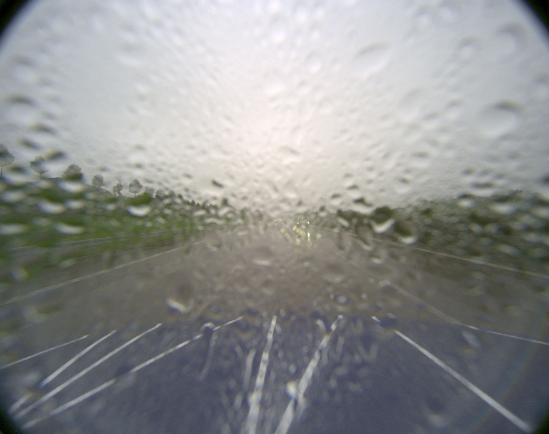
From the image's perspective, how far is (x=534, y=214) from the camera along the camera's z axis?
6.37 meters

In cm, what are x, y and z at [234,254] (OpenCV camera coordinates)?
(-191, 164, 889)

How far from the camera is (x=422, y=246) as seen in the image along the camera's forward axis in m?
9.44

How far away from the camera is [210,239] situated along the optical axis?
15.7 meters

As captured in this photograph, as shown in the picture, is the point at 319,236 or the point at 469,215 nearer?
the point at 469,215

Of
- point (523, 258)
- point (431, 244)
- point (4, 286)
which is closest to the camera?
point (4, 286)

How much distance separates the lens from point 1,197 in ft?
74.6

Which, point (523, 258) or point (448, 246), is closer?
point (523, 258)

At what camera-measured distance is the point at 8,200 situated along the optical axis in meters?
22.6

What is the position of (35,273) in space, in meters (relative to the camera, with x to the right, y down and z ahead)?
(-7.92, 1.81, 6.37)

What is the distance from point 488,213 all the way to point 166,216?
173 feet

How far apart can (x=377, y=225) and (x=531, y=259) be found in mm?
9294

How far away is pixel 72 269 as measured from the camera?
267 inches

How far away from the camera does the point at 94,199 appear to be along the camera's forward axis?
3719cm

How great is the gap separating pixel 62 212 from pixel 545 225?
139ft

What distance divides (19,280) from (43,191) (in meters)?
36.5

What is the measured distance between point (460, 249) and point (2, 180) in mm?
48012

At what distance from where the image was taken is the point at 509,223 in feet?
22.5

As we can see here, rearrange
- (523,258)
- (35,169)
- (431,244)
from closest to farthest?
(523,258) < (431,244) < (35,169)

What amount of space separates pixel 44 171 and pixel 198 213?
4517 cm

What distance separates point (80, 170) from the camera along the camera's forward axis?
39562 millimetres

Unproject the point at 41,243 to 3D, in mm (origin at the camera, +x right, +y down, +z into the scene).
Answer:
(-12695, 1314, 10459)

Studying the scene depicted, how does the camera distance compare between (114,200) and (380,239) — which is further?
(114,200)
